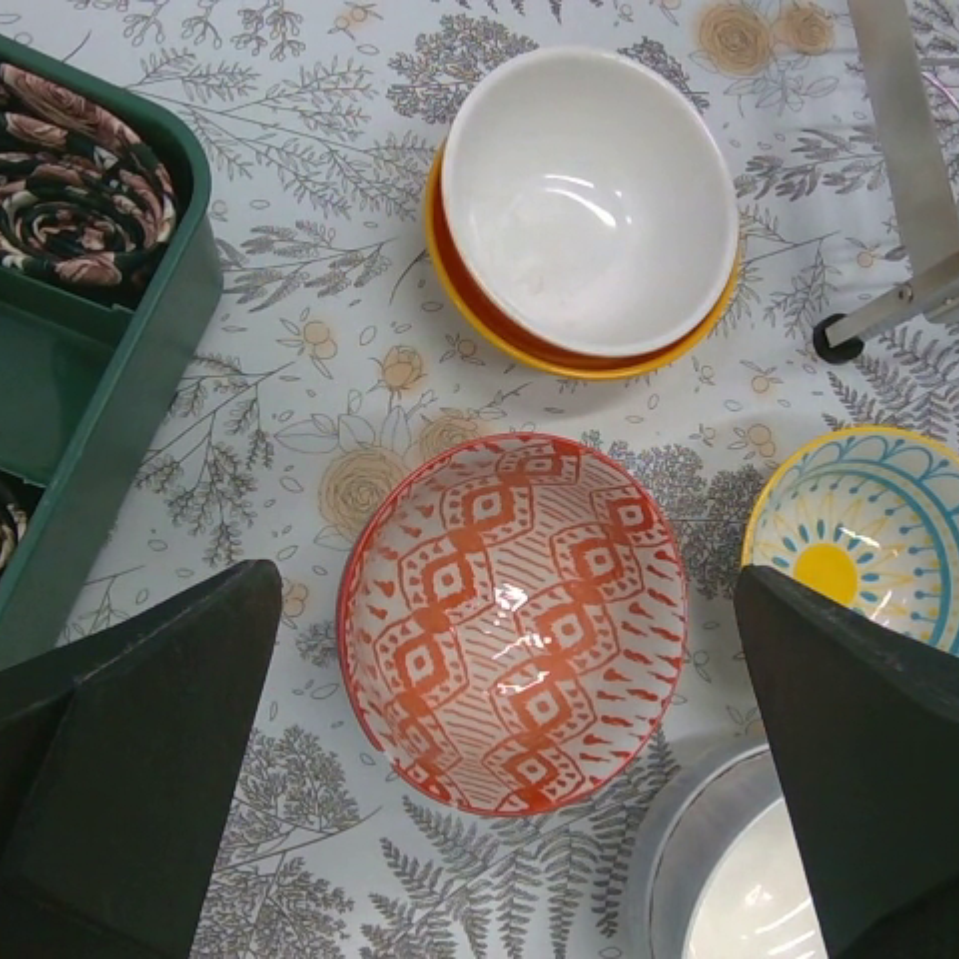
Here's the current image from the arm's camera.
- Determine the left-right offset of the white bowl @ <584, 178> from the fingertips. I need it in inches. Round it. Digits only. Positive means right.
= +1
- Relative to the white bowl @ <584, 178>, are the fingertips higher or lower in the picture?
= lower
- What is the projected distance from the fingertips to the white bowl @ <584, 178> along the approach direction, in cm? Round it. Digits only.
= 22
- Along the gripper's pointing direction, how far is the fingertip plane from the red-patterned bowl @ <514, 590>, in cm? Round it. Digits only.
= 7
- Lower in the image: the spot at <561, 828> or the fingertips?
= the spot at <561, 828>
